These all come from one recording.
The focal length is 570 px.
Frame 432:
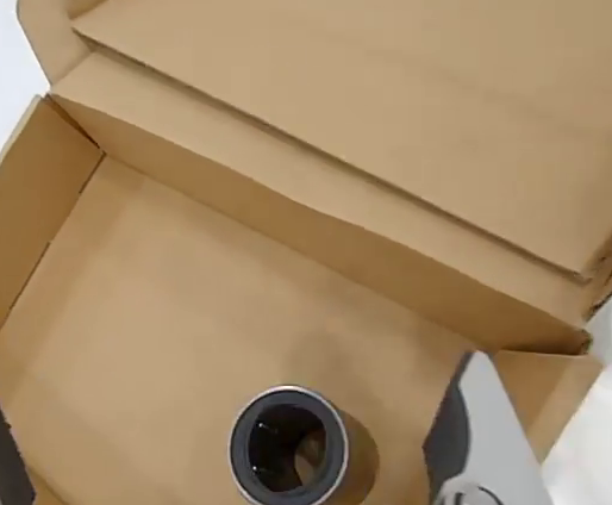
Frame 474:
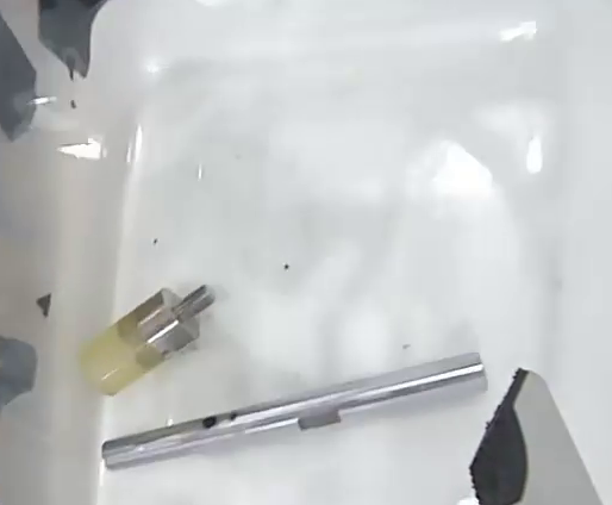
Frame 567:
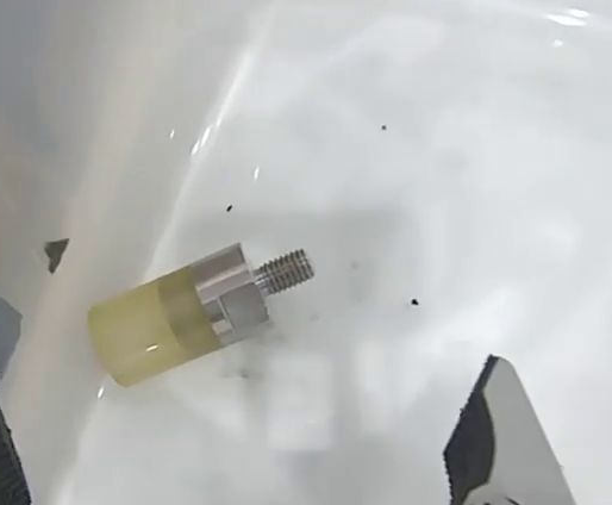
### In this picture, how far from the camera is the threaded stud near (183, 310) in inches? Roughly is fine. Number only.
6

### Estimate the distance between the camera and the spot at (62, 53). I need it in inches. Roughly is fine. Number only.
5

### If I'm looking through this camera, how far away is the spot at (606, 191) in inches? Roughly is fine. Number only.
7

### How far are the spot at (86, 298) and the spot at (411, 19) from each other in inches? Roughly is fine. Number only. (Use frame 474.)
7

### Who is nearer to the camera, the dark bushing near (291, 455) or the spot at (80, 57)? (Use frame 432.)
dark bushing near (291, 455)

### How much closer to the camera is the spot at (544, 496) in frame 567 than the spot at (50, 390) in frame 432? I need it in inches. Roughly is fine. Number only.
9

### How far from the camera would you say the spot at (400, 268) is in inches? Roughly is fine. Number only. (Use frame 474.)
9

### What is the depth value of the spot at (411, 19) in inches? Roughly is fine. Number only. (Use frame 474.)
10

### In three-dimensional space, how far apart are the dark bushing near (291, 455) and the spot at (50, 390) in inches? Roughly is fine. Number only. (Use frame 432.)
7

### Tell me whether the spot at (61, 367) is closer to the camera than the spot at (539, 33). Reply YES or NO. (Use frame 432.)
NO

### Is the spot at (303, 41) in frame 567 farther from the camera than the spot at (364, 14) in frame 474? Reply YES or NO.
NO

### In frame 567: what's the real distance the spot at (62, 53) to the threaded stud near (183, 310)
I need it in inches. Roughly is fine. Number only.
3

